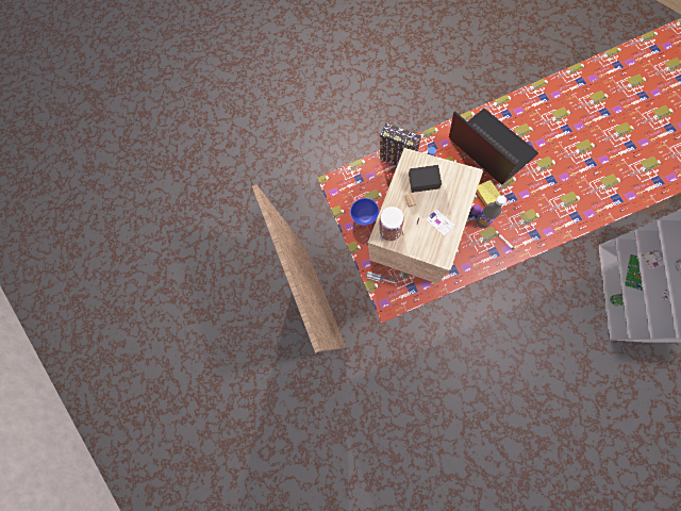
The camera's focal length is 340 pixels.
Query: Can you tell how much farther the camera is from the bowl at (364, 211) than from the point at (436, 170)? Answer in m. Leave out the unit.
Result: 0.32
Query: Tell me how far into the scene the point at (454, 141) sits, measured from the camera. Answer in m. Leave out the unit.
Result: 1.53
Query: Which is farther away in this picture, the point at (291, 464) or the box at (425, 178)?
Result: point at (291, 464)
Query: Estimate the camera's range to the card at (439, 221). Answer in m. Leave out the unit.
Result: 1.19
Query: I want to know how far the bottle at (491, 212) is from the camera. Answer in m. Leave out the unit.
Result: 1.30
